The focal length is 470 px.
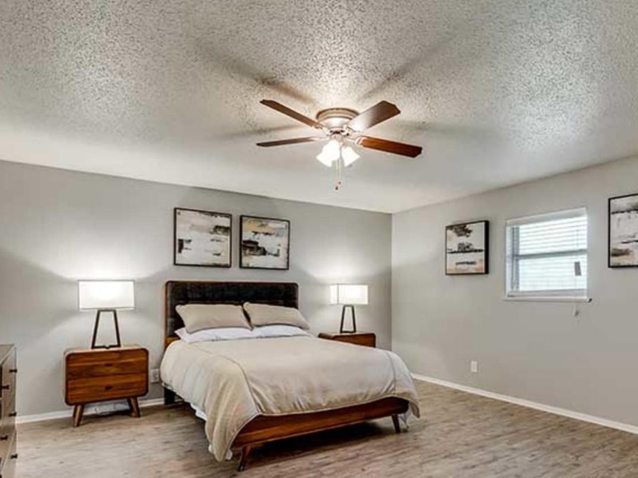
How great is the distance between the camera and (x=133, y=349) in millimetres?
4352

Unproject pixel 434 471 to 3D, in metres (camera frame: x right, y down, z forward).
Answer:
(0.76, 1.53, 2.98)

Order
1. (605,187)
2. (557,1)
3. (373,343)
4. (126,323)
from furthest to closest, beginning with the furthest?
(373,343), (126,323), (605,187), (557,1)

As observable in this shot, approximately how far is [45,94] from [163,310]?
2653 millimetres

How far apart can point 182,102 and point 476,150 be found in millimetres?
2252

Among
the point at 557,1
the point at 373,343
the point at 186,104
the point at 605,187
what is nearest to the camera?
the point at 557,1

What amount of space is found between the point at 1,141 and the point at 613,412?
17.9ft

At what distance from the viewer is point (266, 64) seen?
241 centimetres

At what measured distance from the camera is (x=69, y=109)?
3.11 m

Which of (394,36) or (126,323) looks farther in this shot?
(126,323)

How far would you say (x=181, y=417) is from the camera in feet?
14.3

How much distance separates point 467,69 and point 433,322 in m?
4.12

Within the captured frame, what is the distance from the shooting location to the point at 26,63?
2.48 m

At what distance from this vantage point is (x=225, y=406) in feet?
10.3

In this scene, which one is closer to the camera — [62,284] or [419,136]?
[419,136]

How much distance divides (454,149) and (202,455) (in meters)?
3.01

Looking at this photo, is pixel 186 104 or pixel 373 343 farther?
pixel 373 343

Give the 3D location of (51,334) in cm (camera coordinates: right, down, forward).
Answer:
(-246, 89, 448)

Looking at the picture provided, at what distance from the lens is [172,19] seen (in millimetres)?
2032

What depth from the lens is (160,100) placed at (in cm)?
292

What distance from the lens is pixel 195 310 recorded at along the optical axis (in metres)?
4.84

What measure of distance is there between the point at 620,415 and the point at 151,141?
4467 mm

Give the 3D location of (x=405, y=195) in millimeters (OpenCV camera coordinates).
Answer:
(1047, -522, 5573)
